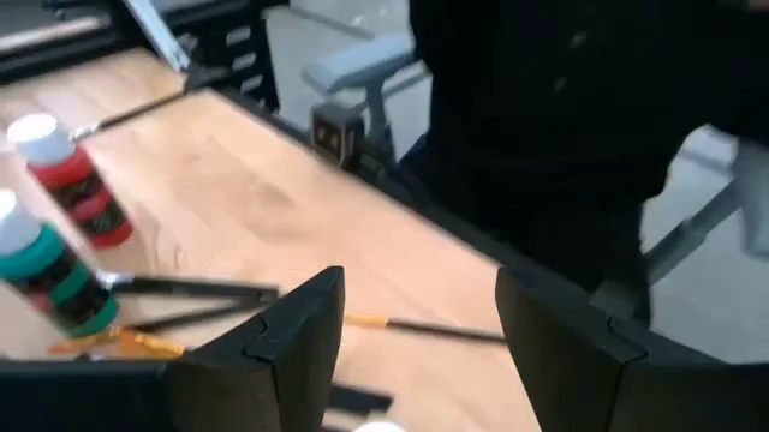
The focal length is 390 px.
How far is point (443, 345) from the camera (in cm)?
25.1
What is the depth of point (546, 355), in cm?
8.0
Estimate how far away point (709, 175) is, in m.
1.563
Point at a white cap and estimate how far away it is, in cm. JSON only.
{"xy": [39, 133], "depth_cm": 24.5}
